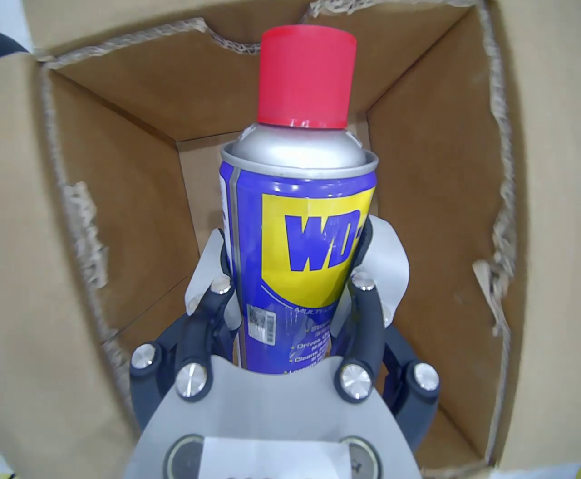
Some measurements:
Question: Check: the point at x=190, y=93 nearer than 10 in to camera?
Answer: yep

Question: Estimate the camera's range to the point at x=401, y=26. I need it in inches. Just the number.
Answer: 4.2

Question: Out of the point at x=507, y=197 and the point at x=251, y=63, which is closer in?
Answer: point at x=507, y=197

Question: camera to the point at x=169, y=386 distance pls
I need it in inches. Just the number.
Answer: 2.7

